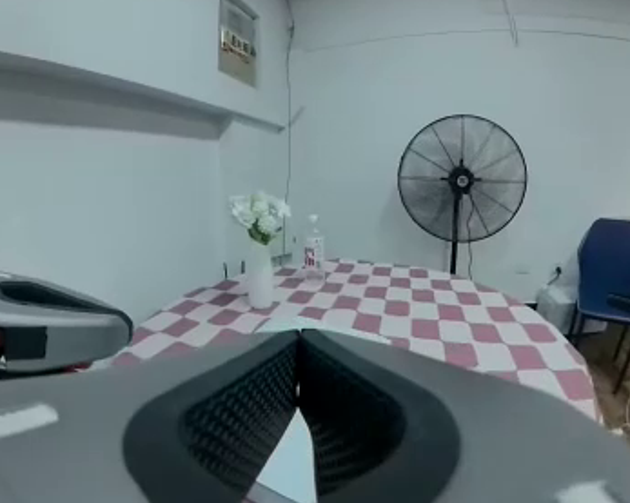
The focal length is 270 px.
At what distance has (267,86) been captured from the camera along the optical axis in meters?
1.67

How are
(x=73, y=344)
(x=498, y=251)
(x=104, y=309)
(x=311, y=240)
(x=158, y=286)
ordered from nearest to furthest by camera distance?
1. (x=73, y=344)
2. (x=104, y=309)
3. (x=311, y=240)
4. (x=158, y=286)
5. (x=498, y=251)

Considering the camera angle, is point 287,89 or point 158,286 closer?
point 158,286

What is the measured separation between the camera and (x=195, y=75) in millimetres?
1037

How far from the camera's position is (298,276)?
3.183 feet

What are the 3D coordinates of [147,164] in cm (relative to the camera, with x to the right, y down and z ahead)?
(-74.6, -36.7, 106.4)

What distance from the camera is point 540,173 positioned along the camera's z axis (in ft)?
5.21

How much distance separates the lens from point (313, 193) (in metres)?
2.13

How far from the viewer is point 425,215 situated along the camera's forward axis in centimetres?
167.4

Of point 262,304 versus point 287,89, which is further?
point 287,89

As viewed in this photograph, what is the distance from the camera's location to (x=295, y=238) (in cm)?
224.2

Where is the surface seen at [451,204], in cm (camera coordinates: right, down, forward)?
(85.0, -27.2, 161.2)

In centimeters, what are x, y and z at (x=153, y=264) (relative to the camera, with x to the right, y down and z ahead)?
(-73.8, 7.8, 116.7)

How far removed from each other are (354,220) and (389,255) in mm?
370

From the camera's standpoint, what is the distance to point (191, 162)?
132.3 centimetres

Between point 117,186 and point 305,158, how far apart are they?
144.6 centimetres

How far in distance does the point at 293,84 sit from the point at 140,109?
4.549 feet

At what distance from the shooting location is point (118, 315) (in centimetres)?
15.6

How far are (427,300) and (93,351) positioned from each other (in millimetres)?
761

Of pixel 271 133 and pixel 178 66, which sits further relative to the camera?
pixel 271 133

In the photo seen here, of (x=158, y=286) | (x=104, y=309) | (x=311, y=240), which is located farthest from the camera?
(x=158, y=286)

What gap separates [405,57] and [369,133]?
25.27 inches

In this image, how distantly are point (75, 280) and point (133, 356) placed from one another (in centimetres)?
58.0
